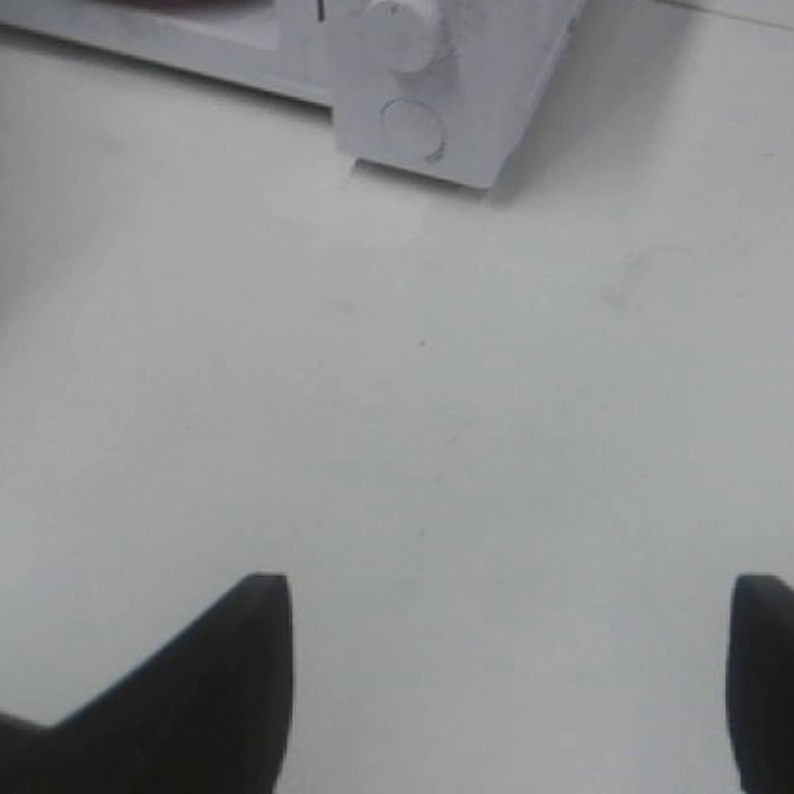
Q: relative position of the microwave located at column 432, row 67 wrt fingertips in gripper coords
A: 32 millimetres to the left, 55 millimetres up and 393 millimetres forward.
